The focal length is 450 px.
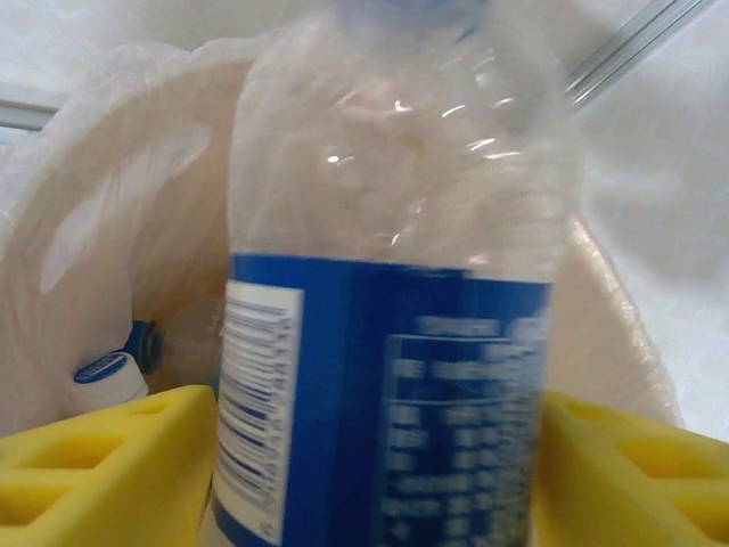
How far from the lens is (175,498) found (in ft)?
0.257

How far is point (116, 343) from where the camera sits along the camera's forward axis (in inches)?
9.28

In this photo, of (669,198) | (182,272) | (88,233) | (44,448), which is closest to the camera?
(44,448)

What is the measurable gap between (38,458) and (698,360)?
610 mm

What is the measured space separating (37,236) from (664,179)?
613 millimetres

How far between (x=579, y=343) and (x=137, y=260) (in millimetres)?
227

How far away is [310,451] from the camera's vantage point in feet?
0.224

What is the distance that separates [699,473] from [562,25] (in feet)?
1.845

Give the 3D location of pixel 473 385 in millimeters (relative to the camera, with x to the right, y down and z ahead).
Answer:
(17, 17, 68)

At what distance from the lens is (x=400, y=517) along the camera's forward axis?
2.67 inches

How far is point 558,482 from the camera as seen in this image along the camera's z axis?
7.6 centimetres

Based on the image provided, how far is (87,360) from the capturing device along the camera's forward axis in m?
0.216

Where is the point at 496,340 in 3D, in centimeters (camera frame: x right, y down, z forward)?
(2.1, 1.1, 7.0)

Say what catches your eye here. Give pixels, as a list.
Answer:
- clear bottle [388, 342]

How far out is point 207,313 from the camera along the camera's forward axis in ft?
0.895

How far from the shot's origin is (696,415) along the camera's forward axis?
1.637 feet

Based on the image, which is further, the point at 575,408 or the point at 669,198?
the point at 669,198

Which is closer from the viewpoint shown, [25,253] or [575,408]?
[575,408]
